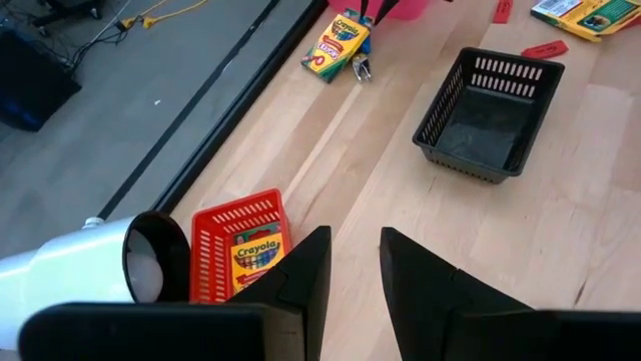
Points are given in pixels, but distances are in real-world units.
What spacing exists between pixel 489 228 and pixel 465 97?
0.608ft

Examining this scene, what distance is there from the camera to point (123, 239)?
0.913ft

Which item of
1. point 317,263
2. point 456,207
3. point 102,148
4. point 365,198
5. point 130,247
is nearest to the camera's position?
point 317,263

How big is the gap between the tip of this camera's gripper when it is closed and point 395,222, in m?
0.284

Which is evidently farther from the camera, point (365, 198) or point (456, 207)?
point (365, 198)

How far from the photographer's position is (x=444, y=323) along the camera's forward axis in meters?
0.060

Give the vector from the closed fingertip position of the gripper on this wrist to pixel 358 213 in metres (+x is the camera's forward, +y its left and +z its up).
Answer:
(0.290, -0.032, -0.017)

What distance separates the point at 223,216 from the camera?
0.394 metres

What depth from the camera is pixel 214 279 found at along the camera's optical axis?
0.377 m

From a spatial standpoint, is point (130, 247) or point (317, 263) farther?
point (130, 247)

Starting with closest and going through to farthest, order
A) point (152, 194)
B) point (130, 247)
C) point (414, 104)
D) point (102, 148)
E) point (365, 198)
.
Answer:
point (130, 247)
point (365, 198)
point (414, 104)
point (152, 194)
point (102, 148)

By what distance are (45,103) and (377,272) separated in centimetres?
277.6

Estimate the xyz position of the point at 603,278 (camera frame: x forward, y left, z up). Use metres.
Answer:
(0.303, -0.264, -0.089)

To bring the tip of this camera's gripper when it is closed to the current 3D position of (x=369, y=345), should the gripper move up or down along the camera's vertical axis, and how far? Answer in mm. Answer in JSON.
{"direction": "down", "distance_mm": 145}

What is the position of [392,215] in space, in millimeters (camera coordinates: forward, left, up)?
(388, -82, -37)

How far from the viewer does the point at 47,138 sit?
2.154 metres

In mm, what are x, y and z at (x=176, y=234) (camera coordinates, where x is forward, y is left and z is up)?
(349, 159, -54)

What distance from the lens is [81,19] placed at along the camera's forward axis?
2.895m

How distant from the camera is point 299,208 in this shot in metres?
0.425

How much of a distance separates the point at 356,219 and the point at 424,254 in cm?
31.6

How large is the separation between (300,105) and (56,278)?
0.367 m

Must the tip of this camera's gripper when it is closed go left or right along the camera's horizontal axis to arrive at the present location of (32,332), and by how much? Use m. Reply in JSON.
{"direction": "left", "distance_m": 0.042}

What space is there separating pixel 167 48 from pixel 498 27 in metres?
2.424

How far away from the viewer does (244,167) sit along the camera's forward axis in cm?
48.1

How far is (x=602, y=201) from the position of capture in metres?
0.334

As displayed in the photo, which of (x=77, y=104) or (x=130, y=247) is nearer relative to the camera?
(x=130, y=247)

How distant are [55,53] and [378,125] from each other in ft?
10.648
